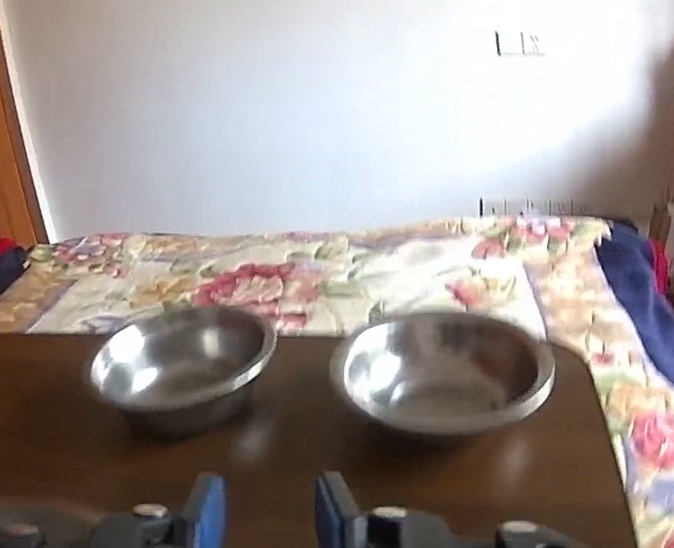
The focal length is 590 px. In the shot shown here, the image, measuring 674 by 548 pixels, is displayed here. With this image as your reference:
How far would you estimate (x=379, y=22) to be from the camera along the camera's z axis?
1.914 m

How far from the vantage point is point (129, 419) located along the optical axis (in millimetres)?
345

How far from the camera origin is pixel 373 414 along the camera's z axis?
1.020 ft

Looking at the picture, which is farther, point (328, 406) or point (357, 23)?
point (357, 23)

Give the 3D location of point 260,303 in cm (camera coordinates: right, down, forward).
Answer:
(-14.7, 5.6, 114.6)

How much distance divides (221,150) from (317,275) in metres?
1.109

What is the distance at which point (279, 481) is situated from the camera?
0.311 m

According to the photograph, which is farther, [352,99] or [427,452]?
[352,99]

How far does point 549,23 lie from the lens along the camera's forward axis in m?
1.816

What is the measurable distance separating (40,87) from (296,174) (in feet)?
3.722

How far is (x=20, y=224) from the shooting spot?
2.180m

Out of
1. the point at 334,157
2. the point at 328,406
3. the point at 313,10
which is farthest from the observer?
the point at 334,157

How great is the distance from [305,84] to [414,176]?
50.0cm

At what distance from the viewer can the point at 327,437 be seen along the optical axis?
1.130ft

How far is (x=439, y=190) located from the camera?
6.931ft

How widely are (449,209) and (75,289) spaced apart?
4.447 feet

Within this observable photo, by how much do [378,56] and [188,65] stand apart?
2.261 feet

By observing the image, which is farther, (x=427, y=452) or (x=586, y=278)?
(x=586, y=278)

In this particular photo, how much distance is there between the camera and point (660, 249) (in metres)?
1.217

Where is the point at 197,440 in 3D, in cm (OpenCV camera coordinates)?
(-8.6, 10.2, 35.1)

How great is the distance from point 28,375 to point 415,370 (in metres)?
0.314

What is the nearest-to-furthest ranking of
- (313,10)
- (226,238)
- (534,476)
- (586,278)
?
1. (534,476)
2. (586,278)
3. (226,238)
4. (313,10)

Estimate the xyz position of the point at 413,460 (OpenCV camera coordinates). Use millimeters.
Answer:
(44, 103, 319)
